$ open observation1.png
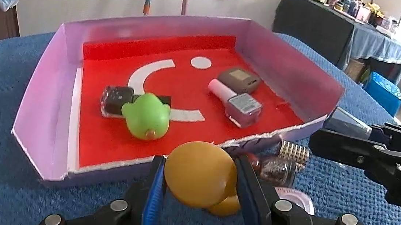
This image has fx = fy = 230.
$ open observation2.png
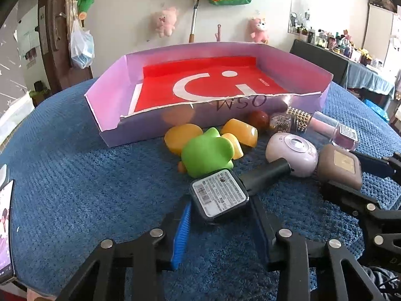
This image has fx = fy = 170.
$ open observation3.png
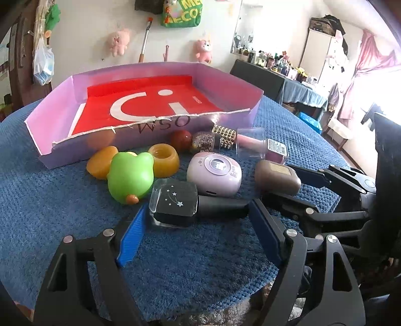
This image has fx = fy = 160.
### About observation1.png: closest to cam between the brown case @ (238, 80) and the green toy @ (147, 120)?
the green toy

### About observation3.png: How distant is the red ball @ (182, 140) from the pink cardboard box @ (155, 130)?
~0.031m

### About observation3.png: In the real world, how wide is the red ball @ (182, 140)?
~0.025m

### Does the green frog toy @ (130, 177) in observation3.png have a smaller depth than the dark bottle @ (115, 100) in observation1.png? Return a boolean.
true

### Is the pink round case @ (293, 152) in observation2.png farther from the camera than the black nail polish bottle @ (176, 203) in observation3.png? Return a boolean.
true

